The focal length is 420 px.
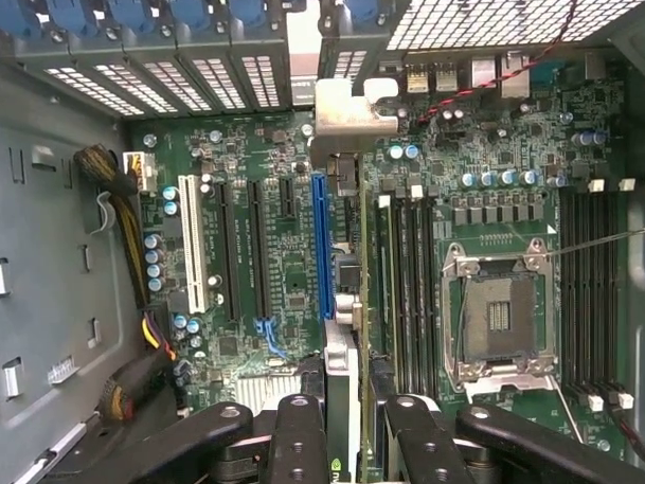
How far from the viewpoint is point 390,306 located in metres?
0.270

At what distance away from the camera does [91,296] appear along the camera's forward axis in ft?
0.702

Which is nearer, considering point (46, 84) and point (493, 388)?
point (46, 84)

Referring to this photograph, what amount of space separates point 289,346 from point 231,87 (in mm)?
164

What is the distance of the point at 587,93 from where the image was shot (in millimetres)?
275

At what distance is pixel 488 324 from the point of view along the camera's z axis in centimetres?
27.9

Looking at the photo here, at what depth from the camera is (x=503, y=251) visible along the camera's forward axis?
0.278 metres

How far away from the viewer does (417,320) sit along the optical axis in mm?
276

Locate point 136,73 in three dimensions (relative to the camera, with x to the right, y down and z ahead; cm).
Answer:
(-8.1, -7.3, 18.0)

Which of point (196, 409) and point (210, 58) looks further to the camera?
point (196, 409)

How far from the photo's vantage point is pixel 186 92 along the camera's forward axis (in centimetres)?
21.3

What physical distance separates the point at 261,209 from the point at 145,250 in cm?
7.8

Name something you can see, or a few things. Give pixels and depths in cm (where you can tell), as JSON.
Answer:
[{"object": "motherboard", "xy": [267, 262], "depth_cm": 26.9}, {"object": "upright gpu", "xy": [341, 305]}]

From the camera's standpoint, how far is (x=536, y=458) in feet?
0.287

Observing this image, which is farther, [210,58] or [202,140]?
[202,140]

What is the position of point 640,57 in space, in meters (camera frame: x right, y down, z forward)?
(0.167, -0.097, 0.220)

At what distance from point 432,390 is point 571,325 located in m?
0.104

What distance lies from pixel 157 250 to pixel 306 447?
0.692 feet
